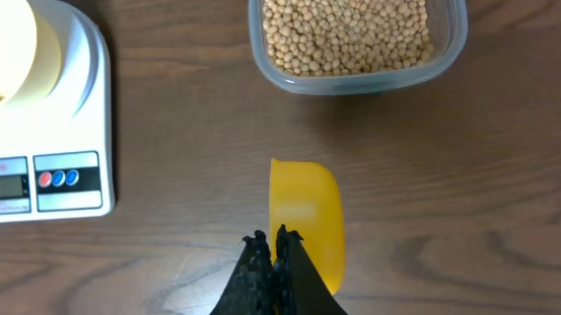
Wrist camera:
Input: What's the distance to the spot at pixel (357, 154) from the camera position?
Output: Roughly 0.311 meters from the viewpoint.
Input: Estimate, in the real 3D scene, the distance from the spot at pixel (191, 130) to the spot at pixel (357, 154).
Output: About 0.161 meters.
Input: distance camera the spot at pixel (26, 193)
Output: It's 0.304 meters away.
